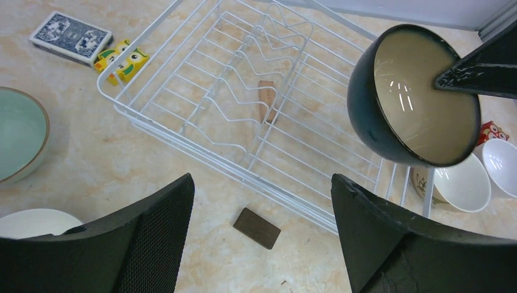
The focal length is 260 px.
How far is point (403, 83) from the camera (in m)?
0.25
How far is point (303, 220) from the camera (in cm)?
38.9
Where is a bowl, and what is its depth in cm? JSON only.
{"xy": [415, 121], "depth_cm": 25.1}
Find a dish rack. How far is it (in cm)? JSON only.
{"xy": [241, 42], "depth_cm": 48.7}
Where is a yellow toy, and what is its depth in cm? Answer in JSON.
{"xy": [131, 64], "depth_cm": 39.8}
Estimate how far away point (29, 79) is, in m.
0.37
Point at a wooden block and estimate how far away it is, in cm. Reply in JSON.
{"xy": [252, 225], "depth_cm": 35.5}
